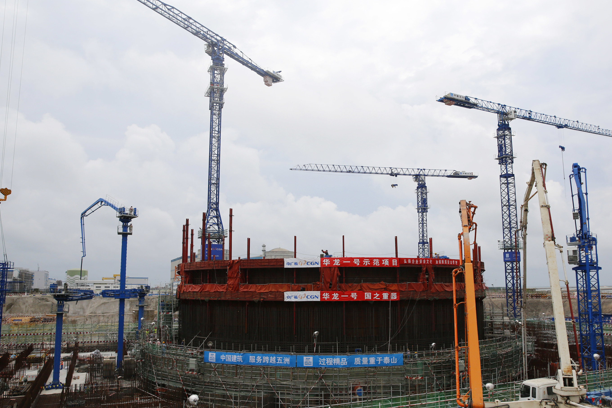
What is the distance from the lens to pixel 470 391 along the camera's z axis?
49.2 feet

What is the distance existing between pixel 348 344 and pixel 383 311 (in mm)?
3969

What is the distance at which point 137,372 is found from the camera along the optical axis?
135ft

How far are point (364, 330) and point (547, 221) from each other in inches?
705

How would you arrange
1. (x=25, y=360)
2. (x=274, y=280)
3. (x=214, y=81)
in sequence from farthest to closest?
(x=214, y=81) > (x=25, y=360) > (x=274, y=280)

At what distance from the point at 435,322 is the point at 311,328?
1116 cm

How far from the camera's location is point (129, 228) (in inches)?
1900

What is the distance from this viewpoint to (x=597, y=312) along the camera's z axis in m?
43.5

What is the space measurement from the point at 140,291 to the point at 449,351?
3850 cm

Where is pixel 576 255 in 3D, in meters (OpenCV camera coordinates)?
(26.47, 5.09, 39.90)

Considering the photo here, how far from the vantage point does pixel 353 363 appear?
3025 centimetres

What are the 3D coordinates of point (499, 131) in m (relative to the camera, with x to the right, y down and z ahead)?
(31.65, -11.75, 67.91)

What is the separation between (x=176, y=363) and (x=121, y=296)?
49.9 ft

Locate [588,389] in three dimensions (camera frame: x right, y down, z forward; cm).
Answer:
(1906, 1254, 2719)

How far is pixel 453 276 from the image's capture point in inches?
624

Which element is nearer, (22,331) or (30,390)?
(30,390)

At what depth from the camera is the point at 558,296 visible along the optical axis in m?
20.4

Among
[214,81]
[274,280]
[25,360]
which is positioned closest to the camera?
[274,280]

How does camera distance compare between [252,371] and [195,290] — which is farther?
[195,290]

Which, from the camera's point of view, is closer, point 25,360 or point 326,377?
point 326,377

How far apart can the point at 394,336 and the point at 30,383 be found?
114ft

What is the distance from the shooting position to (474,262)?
132 feet

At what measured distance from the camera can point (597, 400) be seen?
25.6 meters
